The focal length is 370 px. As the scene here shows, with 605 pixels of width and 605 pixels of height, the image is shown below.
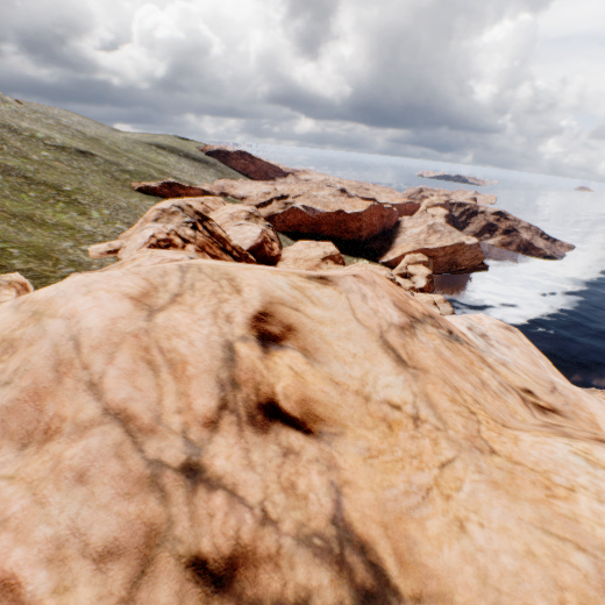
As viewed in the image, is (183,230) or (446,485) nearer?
(446,485)

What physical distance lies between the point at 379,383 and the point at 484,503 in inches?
85.3

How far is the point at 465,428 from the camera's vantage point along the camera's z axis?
5648 millimetres

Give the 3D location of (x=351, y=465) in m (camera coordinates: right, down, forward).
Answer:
(0.59, 1.93, 4.23)

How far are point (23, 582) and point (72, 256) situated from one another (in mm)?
41712

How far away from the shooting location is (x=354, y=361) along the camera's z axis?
6.06 meters

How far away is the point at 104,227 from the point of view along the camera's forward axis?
158ft

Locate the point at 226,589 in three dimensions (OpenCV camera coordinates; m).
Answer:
(-0.58, 2.23, 2.80)

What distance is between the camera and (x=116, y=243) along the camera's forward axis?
1737 inches

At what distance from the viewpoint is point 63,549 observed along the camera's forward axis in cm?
291

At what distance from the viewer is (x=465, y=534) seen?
12.4 ft

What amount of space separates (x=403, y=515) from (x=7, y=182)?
61.5 meters

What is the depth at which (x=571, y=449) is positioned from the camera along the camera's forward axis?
224 inches

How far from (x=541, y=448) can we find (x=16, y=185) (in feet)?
201

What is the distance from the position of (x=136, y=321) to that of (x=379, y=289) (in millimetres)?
5943

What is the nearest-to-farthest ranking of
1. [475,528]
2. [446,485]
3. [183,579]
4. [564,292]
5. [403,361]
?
[183,579], [475,528], [446,485], [403,361], [564,292]

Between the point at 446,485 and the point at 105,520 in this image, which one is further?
the point at 446,485

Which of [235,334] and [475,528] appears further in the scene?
[235,334]

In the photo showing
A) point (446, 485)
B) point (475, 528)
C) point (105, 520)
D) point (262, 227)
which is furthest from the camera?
point (262, 227)

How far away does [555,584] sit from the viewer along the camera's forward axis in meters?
3.43

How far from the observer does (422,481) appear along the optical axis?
433cm

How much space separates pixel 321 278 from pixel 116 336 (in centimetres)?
431

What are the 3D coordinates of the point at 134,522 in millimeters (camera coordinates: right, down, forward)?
(-1398, 1858, 3117)
